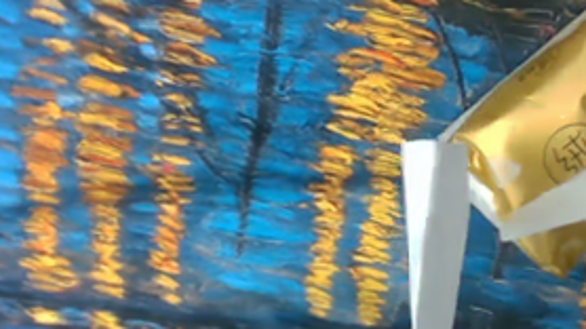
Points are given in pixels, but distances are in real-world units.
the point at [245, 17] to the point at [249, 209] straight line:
10.5cm
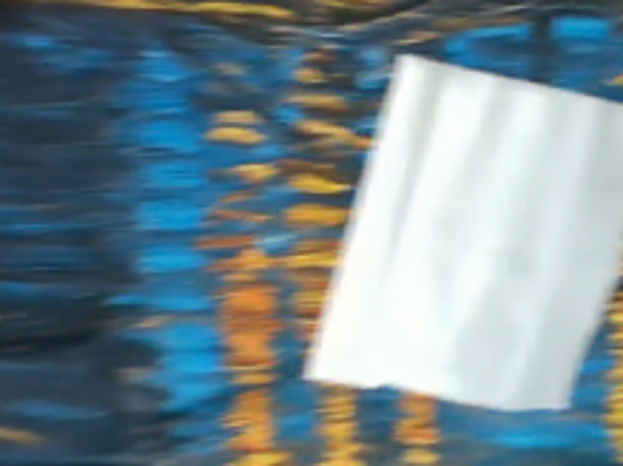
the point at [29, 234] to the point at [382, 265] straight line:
13.1cm
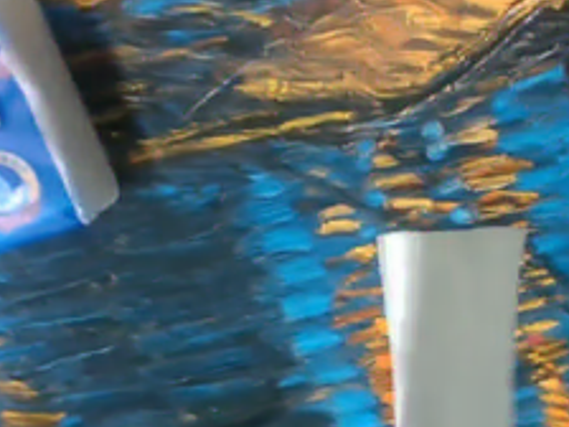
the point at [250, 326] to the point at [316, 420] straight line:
5.3cm
